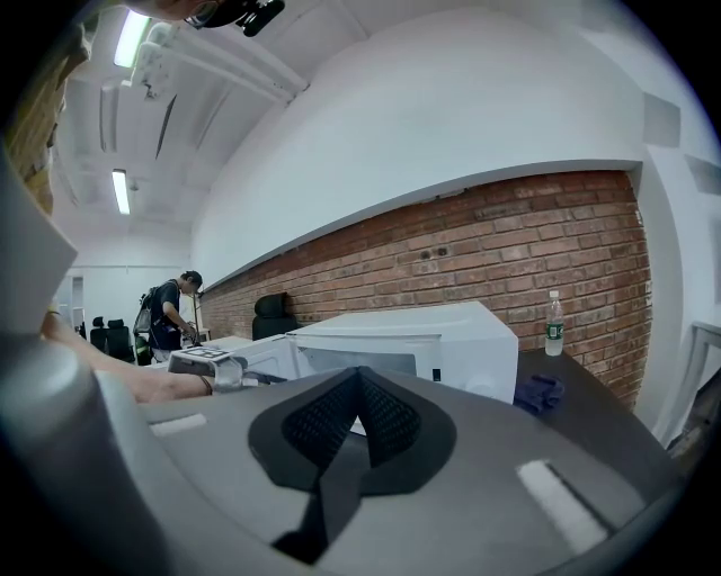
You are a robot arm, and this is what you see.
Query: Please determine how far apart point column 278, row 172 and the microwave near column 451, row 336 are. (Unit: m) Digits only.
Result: 1.386
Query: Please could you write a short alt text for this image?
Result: Fisheye gripper view of a white microwave and a bottle on a table in a room with a partly brick wall.
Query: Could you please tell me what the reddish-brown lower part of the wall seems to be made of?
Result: It seems to be made of bricks.
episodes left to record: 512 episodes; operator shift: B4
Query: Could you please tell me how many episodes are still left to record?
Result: There are 512 episodes left to record.
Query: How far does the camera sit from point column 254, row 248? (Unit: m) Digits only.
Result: 1.185
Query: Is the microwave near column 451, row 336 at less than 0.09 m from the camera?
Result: no
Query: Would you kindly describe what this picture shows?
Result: A wide-angle view from a gripper shows a white microwave on a dark table with a bottle beside it, a brick and white wall behind, and a person standing further back in the room.
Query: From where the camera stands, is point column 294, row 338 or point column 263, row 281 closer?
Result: point column 294, row 338
